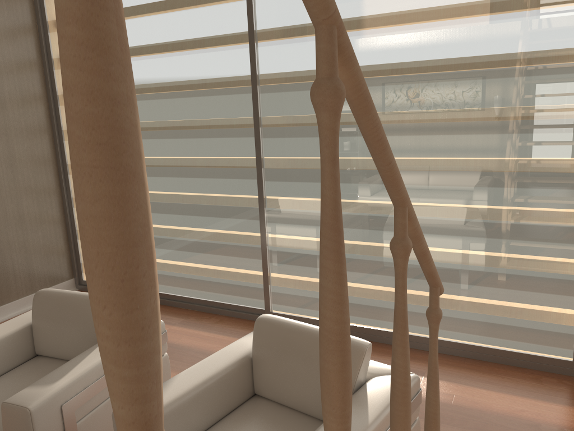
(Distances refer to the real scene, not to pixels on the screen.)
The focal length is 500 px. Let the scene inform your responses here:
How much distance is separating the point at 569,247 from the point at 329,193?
269cm

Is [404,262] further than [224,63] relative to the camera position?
No

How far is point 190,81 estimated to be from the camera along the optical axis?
388cm

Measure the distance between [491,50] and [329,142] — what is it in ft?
8.41

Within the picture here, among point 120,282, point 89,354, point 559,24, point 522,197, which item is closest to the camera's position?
point 120,282

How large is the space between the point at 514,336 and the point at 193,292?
255 cm

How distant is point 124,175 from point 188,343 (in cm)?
356

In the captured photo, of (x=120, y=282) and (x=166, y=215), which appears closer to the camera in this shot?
(x=120, y=282)

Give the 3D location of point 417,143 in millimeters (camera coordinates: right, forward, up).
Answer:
(830, 3164, 458)

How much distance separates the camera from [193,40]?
3788 millimetres

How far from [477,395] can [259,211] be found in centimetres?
193

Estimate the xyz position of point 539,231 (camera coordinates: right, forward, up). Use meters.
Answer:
(1.50, 2.95, -0.09)

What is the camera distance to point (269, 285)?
391 cm

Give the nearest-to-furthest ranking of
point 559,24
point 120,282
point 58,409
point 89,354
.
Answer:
point 120,282, point 58,409, point 89,354, point 559,24

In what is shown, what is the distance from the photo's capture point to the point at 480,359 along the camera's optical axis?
327 centimetres

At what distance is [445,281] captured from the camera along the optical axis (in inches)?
129

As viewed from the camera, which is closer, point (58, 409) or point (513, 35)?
point (58, 409)

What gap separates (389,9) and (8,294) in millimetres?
3873

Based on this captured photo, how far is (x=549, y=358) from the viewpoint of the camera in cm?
307

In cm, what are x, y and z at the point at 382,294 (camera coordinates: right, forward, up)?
(67, 349, -56)

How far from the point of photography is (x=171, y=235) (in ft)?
14.1

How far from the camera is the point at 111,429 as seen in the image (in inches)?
93.8

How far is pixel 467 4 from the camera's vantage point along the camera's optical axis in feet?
9.42
